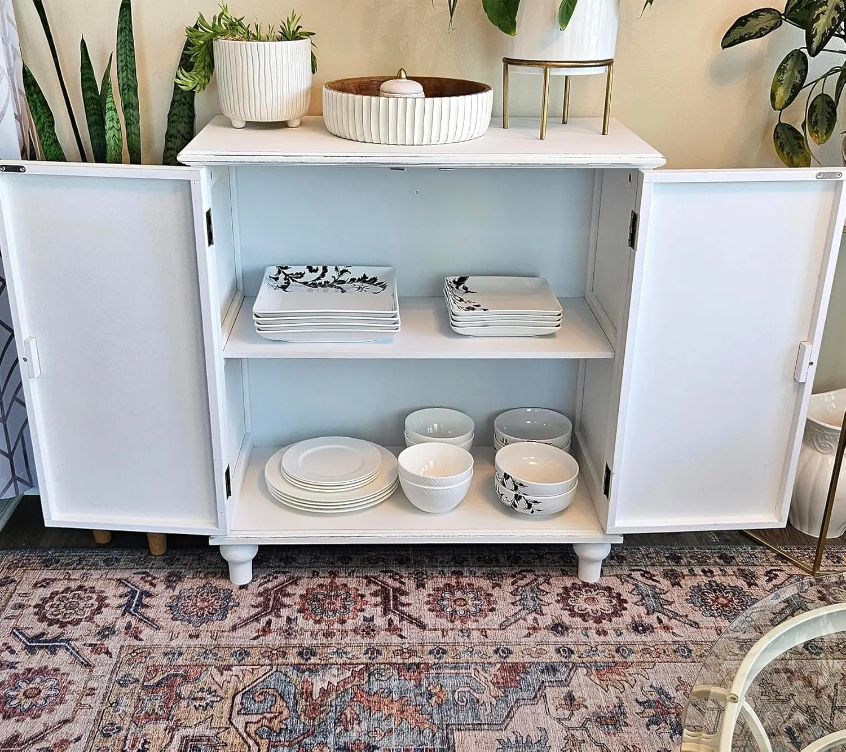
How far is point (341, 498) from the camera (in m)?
2.11
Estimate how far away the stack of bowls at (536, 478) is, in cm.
210.0
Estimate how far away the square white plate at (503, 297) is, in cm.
210.0
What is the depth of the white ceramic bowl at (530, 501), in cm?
204.3
